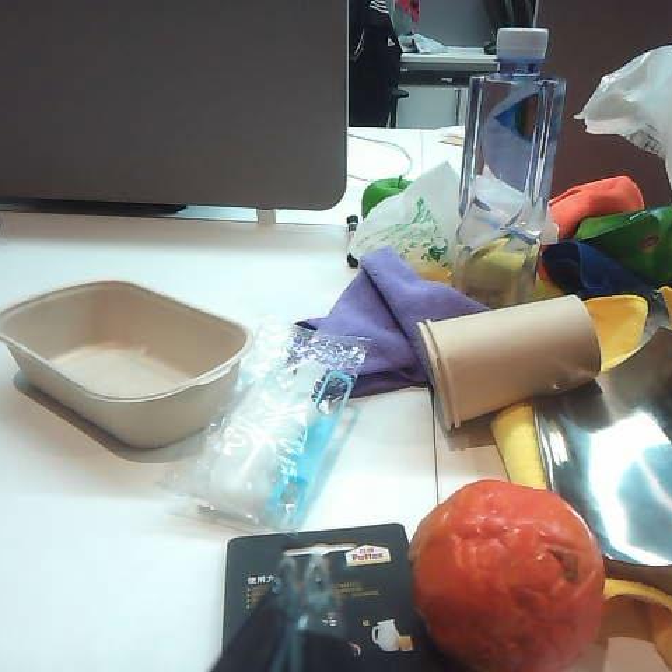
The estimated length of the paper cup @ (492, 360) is 4.0 inches.
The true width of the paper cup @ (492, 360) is 2.2 inches.
